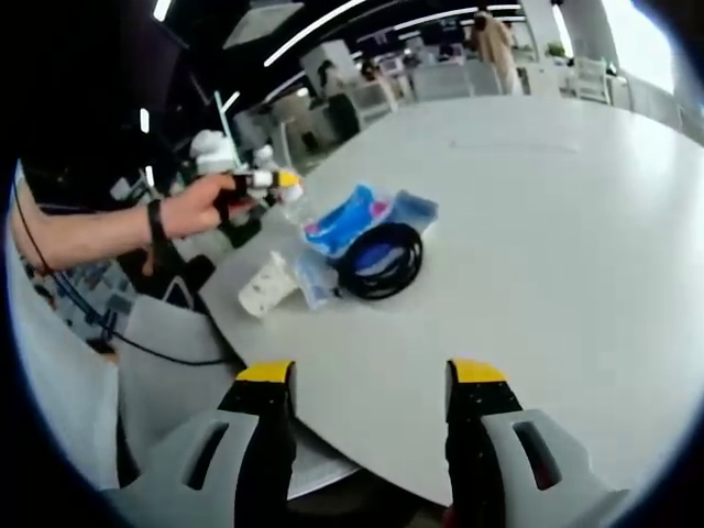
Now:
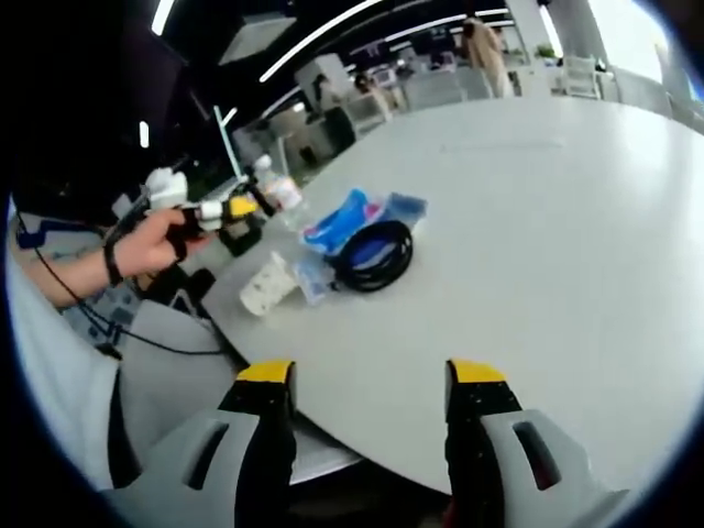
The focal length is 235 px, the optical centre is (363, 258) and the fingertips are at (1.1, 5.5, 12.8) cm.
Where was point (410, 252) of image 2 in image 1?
[419, 260]
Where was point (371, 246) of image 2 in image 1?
[377, 250]
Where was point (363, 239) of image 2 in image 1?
[369, 241]
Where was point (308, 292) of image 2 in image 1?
[309, 295]
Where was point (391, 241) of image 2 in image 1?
[398, 246]
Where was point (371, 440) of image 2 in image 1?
[369, 448]
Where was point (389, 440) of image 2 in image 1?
[388, 452]
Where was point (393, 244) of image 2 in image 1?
[401, 250]
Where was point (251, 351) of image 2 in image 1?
[249, 353]
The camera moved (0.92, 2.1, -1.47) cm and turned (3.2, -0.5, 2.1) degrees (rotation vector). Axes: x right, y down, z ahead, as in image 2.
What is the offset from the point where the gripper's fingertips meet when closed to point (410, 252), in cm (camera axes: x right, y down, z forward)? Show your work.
In image 1: (419, 260)
Lens distortion: small
Without the rotation = (419, 260) rotated by (-3.2, 0.5, -2.1) degrees = (422, 271)
Shift in y = 271 − 252 = 19 px
Pixels from centre = 271 − 258 = 13 px
Depth = (focal length × move down − pixels from centre × move ahead) ÷ shift = (235 × 2.1 − 13 × (-1.47)) ÷ 19 = (493.5 − (-19.11)) ÷ 19 = 512.61 ÷ 19 = 27.0 cm
Right of the camera = (x − centre x) × depth ÷ focal length = (410 − 363) × 27.0 ÷ 235 = 5.4 cm
Down from the camera = (y − centre y) × depth ÷ focal length = (252 − 258) × 27.0 ÷ 235 = -0.7 cm
Offset = (right, down, depth) − fingertips = (5.4, -0.7, 27.0) − (1.1, 5.5, 12.8) = (4.3, -6.2, 14.2) cm
Would closing now pinch that exact spot? no
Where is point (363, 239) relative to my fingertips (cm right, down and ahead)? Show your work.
In image 1: (369, 241)
Lens distortion: small
Without the rotation = (369, 241) rotated by (-3.2, 0.5, -2.1) degrees = (371, 254)
Shift in y = 254 − 239 = 15 px
Pixels from centre = 254 − 258 = -4 px
Depth = (focal length × move down − pixels from centre × move ahead) ÷ shift = (235 × 2.1 − (-4) × (-1.47)) ÷ 15 = (493.5 − 5.88) ÷ 15 = 487.62 ÷ 15 = 32.5 cm
Right of the camera = (x − centre x) × depth ÷ focal length = (363 − 363) × 32.5 ÷ 235 = 0.0 cm
Down from the camera = (y − centre y) × depth ÷ focal length = (239 − 258) × 32.5 ÷ 235 = -2.6 cm
Offset = (right, down, depth) − fingertips = (0.0, -2.6, 32.5) − (1.1, 5.5, 12.8) = (-1.1, -8.1, 19.7) cm
Would closing now pinch that exact spot? no
